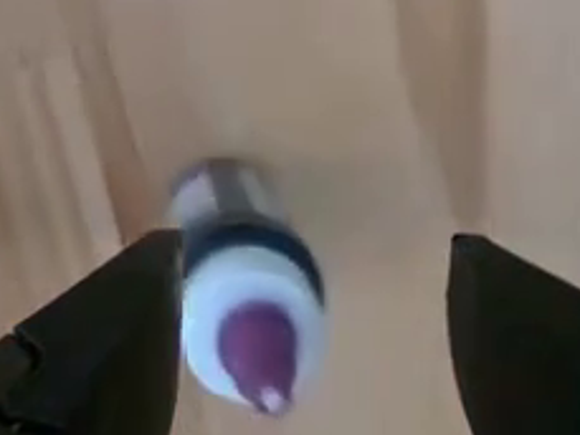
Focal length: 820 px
check: width of the dark purple cap at pixel <257, 327> < 2.7 cm? (yes/no) Yes
Compute the depth of the purple-capped bottle at pixel <252, 276> in camera coordinates. 15.4 cm
Compute the depth of the dark purple cap at pixel <257, 327> in camera coordinates. 14.7 cm
If you measured the dark purple cap at pixel <257, 327> with a tape, what would you get along its longest side? 1.9 cm
